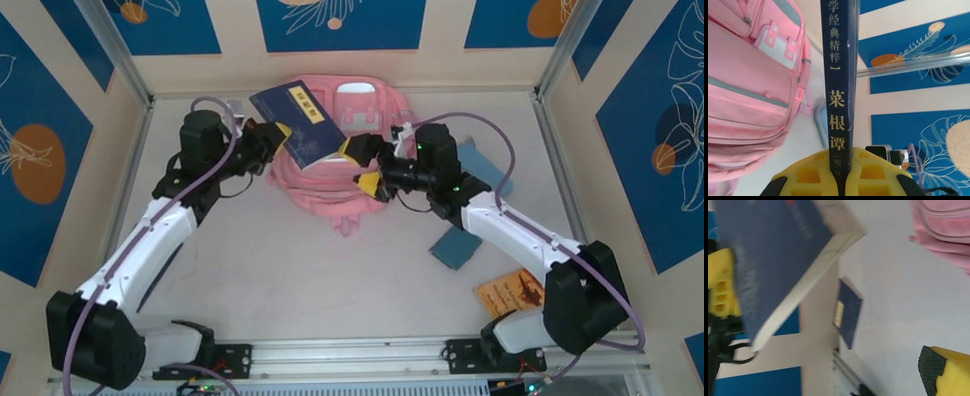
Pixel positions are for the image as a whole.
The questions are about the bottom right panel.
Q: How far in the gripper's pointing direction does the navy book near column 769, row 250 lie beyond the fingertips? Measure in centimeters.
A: 4.5 centimeters
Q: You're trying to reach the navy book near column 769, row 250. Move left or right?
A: left
